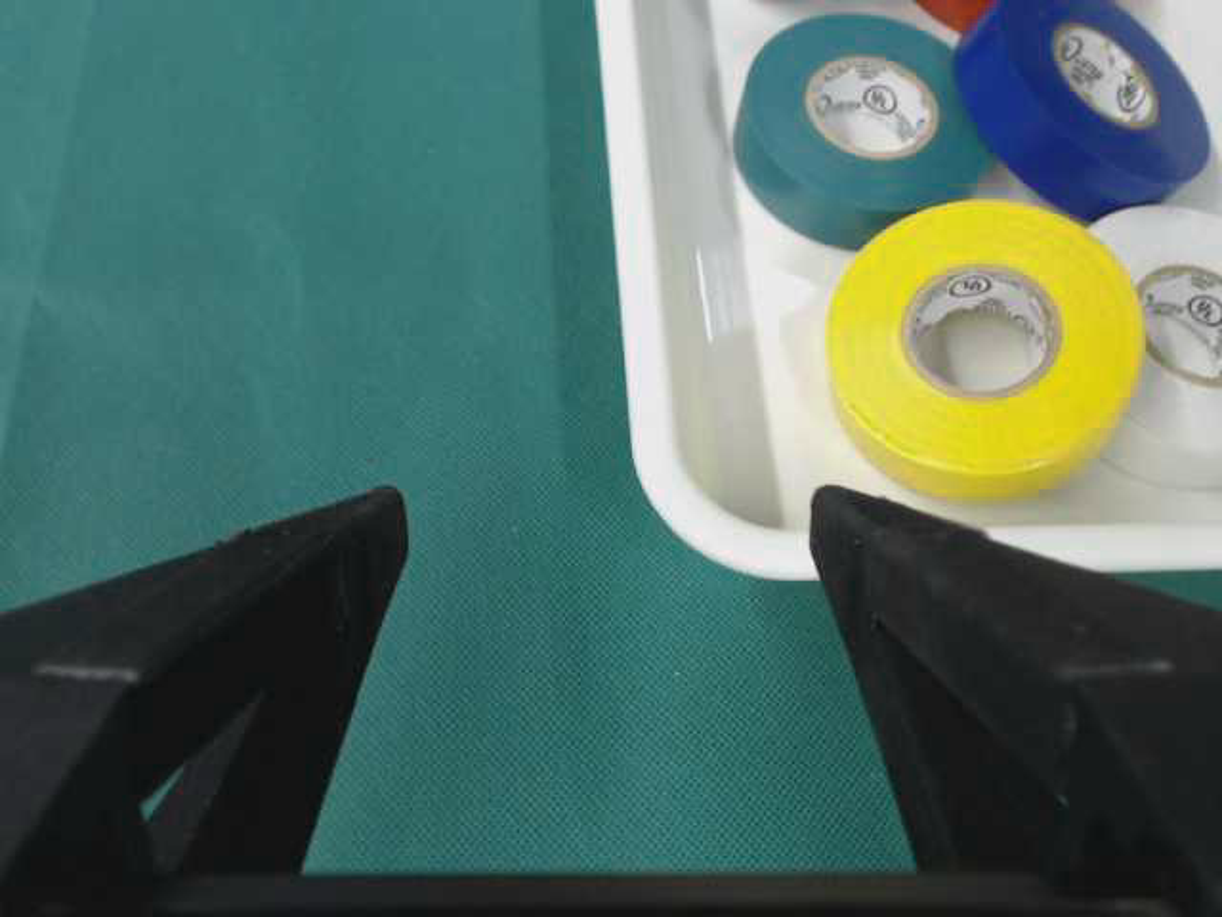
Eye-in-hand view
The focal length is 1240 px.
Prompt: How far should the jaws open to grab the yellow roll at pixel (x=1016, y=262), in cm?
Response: Close to 7.2 cm.

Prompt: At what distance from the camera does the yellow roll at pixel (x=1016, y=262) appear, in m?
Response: Approximately 0.302 m.

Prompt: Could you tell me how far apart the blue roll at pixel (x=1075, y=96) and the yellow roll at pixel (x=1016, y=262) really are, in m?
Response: approx 0.058 m

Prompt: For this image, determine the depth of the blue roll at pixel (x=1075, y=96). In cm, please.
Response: Maybe 32.6 cm.

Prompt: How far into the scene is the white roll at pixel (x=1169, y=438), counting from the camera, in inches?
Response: The camera is 12.3 in from the white roll at pixel (x=1169, y=438).

